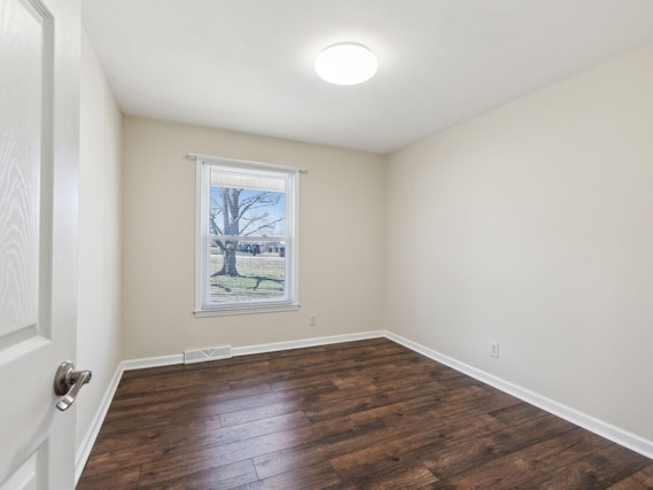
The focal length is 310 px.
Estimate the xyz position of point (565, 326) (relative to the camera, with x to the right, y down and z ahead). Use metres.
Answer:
(1.76, 0.60, 2.27)

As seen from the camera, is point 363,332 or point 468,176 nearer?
point 468,176

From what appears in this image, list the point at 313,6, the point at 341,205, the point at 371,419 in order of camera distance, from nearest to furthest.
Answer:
1. the point at 313,6
2. the point at 371,419
3. the point at 341,205

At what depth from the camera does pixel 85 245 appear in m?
1.85

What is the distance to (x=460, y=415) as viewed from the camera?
2.26m

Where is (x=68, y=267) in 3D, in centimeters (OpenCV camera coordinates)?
(-65, 6, 80)

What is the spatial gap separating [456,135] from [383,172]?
123 centimetres

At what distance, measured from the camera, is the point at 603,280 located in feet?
6.82

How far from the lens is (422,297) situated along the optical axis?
3637 mm

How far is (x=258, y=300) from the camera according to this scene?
12.1ft

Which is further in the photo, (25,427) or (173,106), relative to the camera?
(173,106)

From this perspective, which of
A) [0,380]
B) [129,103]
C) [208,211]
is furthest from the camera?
[208,211]

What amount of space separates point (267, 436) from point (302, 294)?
191 centimetres

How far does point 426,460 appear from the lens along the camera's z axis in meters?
1.79

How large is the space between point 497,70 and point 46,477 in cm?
296

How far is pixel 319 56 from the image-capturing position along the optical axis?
2046 millimetres

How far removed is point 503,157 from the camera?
2.74 m

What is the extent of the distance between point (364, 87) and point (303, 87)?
19.2 inches

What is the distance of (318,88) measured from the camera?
2519 mm

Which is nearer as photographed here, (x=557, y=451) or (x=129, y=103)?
(x=557, y=451)

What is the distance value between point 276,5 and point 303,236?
96.2 inches

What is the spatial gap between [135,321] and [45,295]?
2.79 metres

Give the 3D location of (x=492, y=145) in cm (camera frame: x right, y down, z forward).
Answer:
(152, -91, 283)
